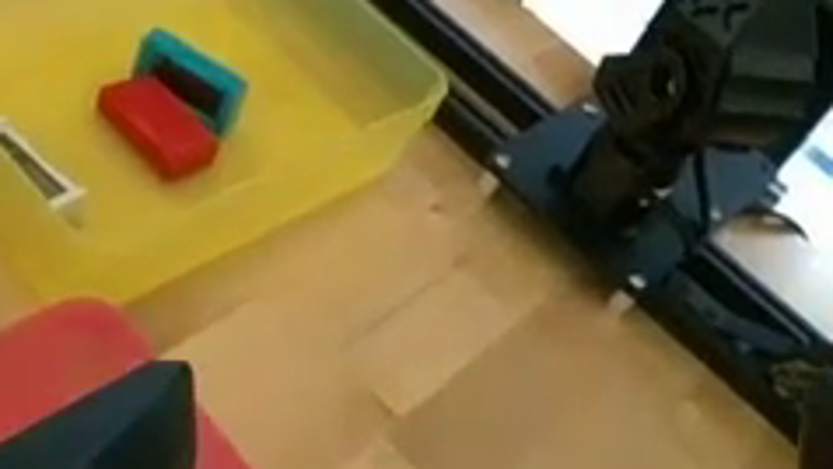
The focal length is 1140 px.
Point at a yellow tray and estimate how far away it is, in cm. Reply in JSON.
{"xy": [8, 26], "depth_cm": 60.8}
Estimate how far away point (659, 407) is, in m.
0.625
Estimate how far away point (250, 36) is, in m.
0.709
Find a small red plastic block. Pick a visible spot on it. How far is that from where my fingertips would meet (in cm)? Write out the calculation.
Where the fingertips would meet: pixel (493, 415), depth ≈ 11.0 cm
Small red plastic block: pixel (162, 131), depth ≈ 59.8 cm
Forward = object depth − fingertip depth = 59.8 − 11.0 = 48.8 cm
Right of the fingertips ≈ -12.9 cm
Down from the fingertips ≈ -6.5 cm
Distance = √(forward² + right² + down²) = √(48.8² + (-12.9)² + (-6.5)²) = 50.9 cm
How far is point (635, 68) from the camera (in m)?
0.624
